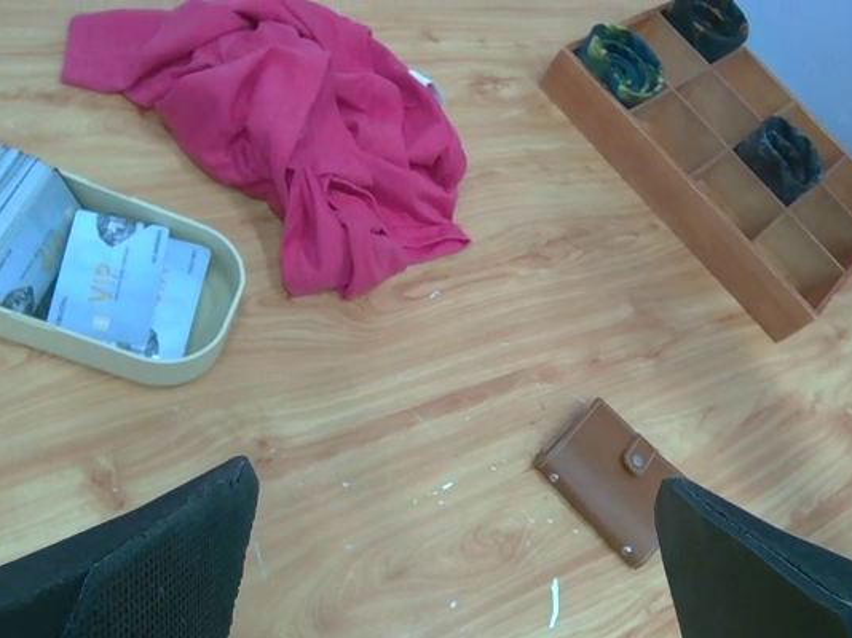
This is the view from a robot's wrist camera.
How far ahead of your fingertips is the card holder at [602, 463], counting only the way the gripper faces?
roughly 20.1 centimetres

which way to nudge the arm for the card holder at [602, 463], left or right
right

